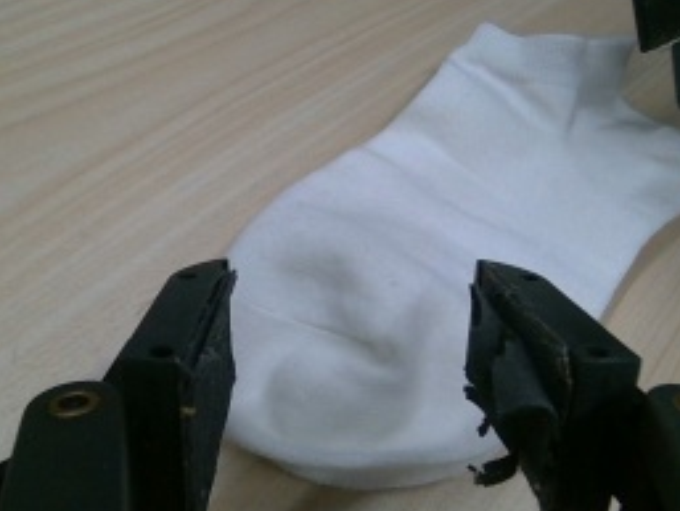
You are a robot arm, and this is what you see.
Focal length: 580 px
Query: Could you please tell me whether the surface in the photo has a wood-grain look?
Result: Yes, it does.
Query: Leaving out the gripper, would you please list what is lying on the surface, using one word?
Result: Sock
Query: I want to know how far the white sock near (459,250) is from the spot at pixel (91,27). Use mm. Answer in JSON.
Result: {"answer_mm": 143}
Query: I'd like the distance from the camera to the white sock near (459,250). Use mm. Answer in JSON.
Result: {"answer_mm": 158}
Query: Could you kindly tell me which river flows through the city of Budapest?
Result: The Danube flows through Budapest.
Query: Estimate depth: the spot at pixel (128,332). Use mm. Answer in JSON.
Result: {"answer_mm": 130}
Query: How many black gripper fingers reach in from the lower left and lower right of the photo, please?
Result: Two fingers.
